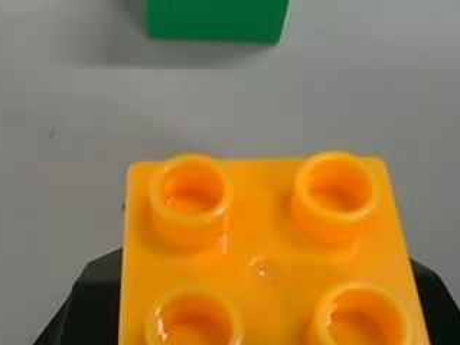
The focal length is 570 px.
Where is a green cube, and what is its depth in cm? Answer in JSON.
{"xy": [192, 3], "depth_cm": 12.4}
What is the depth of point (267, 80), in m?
0.129
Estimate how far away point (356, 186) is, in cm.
7.3
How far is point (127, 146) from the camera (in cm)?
12.0
